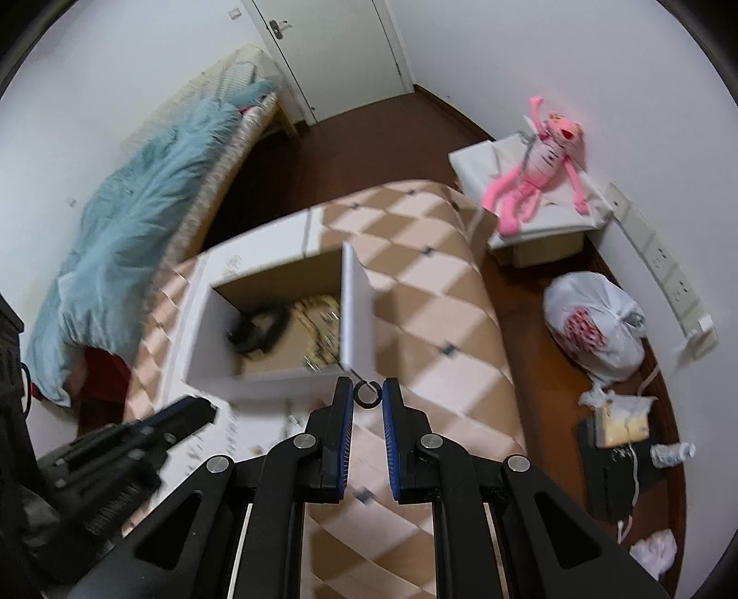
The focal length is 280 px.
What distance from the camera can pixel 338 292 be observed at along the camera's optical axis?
30.5cm

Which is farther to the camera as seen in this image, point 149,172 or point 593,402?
point 149,172

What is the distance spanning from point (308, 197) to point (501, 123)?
950 millimetres

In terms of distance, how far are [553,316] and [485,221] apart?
316 mm

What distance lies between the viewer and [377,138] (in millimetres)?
1437

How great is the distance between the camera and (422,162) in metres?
1.177

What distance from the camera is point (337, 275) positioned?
28.3cm

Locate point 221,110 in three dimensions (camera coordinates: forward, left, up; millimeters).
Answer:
(1047, 756, 1059)

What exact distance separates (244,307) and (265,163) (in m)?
1.899

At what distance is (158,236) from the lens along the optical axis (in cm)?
53.8

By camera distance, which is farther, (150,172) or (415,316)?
(150,172)

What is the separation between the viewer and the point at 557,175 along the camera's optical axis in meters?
0.572

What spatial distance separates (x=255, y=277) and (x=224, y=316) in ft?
0.225

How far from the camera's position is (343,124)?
175.1 cm

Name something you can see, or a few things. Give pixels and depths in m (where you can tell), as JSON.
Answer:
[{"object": "pink plush toy", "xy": [544, 166], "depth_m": 0.558}, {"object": "checkered mat", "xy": [438, 322], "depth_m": 0.259}, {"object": "plastic bag", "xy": [595, 317], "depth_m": 0.430}, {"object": "teal blanket", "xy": [152, 202], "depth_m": 0.548}, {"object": "small black ring", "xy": [366, 395]}]

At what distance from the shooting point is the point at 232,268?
415 mm

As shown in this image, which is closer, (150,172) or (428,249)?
(428,249)

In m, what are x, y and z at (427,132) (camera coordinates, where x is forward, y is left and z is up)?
(1.340, -0.338, 1.027)
